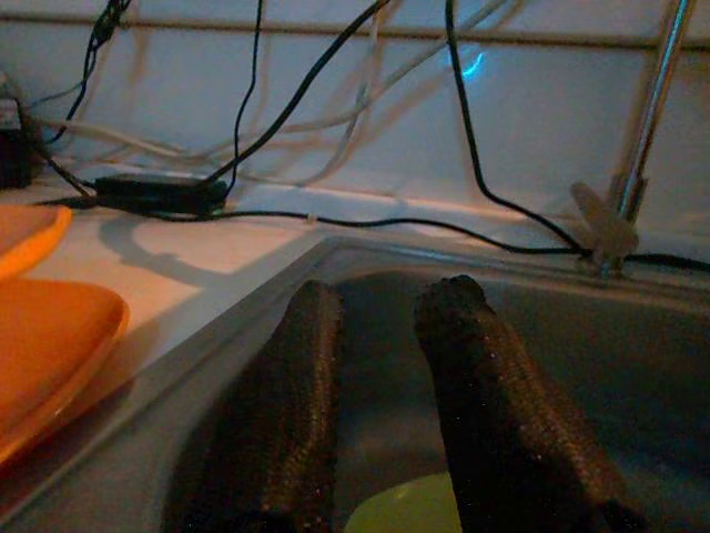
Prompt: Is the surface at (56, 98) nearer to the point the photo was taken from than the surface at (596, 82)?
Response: no

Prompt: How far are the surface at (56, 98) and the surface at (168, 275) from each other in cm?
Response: roughly 40.5 centimetres

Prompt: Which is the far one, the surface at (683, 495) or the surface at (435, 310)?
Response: the surface at (683, 495)

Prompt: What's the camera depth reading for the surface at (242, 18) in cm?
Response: roughly 45.3 centimetres

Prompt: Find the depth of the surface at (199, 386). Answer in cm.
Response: roughly 19.4 centimetres

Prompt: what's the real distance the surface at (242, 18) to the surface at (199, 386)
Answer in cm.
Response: roughly 40.4 centimetres

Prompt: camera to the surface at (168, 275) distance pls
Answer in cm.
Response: roughly 32.1 centimetres

